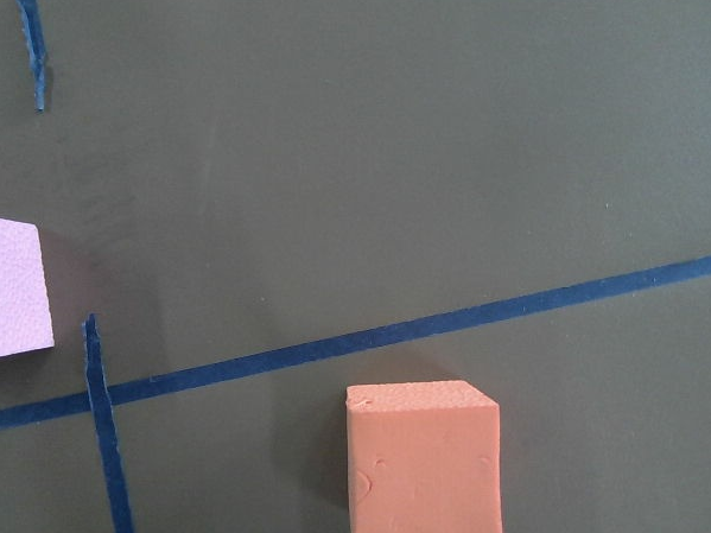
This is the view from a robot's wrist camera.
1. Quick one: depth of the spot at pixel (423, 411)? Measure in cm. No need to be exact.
21 centimetres.
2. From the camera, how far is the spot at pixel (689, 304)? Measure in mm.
283 millimetres.
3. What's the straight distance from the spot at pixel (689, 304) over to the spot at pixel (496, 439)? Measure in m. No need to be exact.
0.15 metres.
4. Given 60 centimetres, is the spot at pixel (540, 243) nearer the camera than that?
Yes.
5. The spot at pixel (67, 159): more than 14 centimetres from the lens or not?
Yes.
